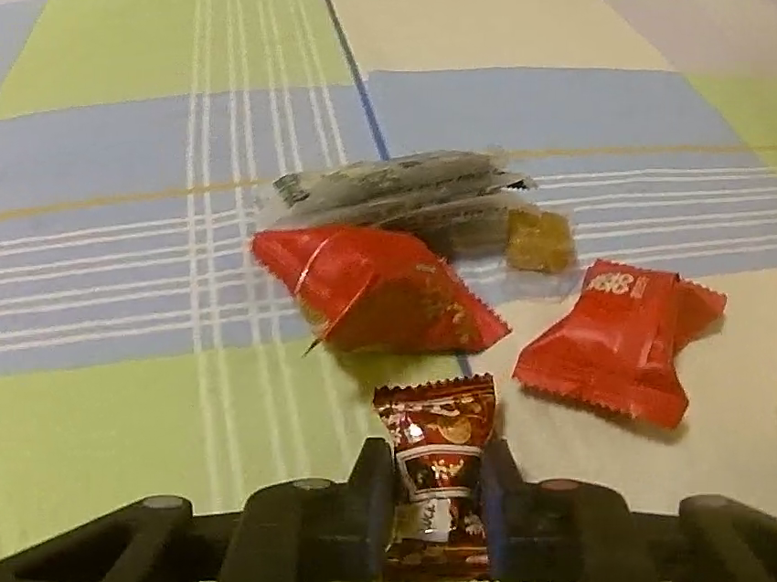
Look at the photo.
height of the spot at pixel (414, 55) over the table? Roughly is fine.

About 0 inches

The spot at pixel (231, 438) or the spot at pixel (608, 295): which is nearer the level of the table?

The spot at pixel (231, 438)

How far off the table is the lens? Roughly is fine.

About 6 inches

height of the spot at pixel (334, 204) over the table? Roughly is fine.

About 1 inch

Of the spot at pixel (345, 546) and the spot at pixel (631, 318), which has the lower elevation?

The spot at pixel (631, 318)

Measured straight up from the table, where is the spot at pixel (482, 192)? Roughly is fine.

About 1 inch

